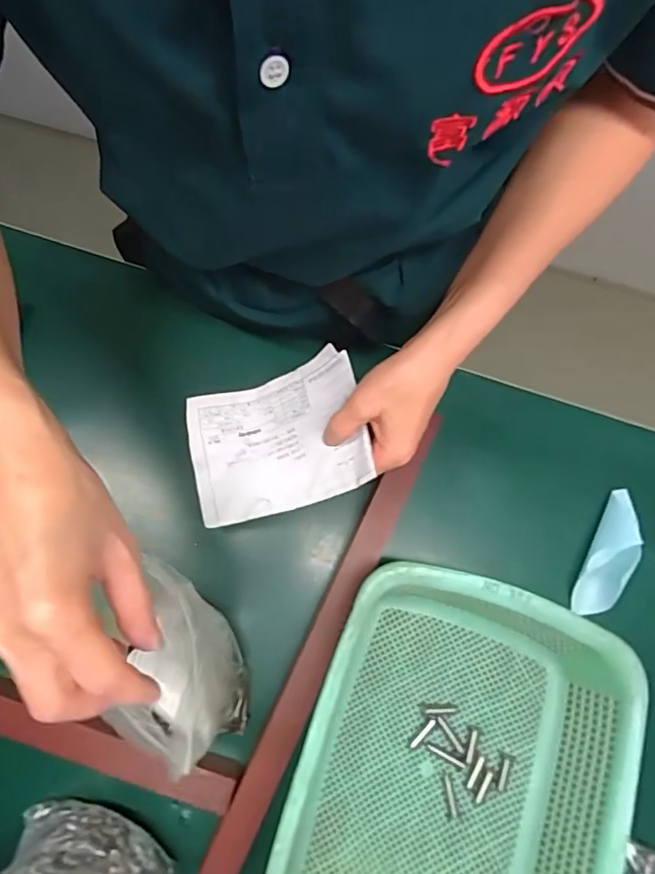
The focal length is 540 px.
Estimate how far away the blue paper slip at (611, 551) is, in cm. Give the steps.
Endpoints: (627, 489), (578, 615)
Physical size: about 11.5 cm
Size in the image = sqrt((627 - 578)^2 + (615 - 489)^2) = 135 px
Distance = focal length * physical size / size in the image = 540 * 11.5 / 135 = 46.0 cm
